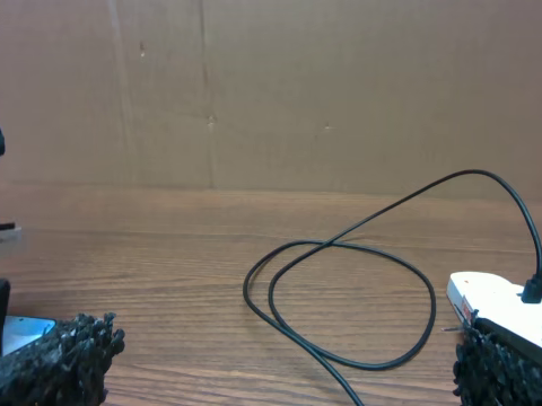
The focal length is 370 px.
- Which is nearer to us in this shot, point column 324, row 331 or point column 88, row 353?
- point column 88, row 353
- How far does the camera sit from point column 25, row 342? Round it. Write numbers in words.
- thirty-two centimetres
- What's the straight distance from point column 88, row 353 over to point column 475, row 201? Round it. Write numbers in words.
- sixty-three centimetres
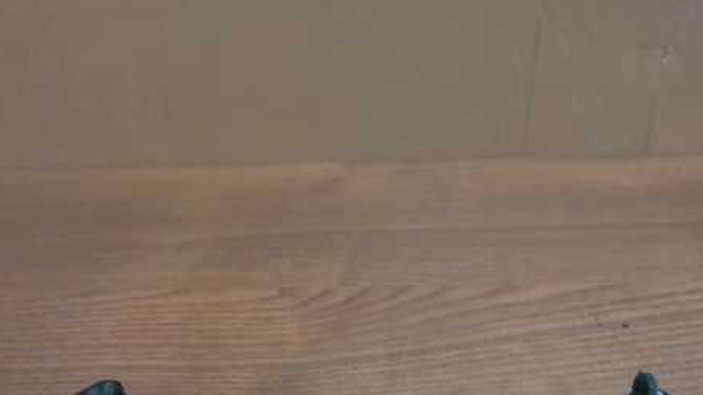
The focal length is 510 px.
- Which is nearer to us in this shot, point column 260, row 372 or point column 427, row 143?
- point column 260, row 372
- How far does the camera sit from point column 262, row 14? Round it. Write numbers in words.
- fifty-five centimetres
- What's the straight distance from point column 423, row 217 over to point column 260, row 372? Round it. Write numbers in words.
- twenty-three centimetres
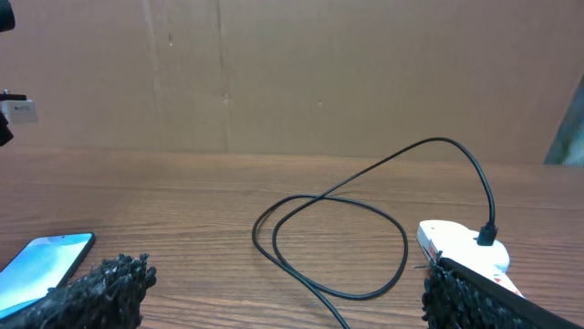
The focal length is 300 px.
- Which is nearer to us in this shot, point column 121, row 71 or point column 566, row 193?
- point column 566, row 193
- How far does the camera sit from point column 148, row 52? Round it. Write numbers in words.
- fifty-seven centimetres
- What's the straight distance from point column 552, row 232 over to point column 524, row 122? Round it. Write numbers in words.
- twenty-six centimetres
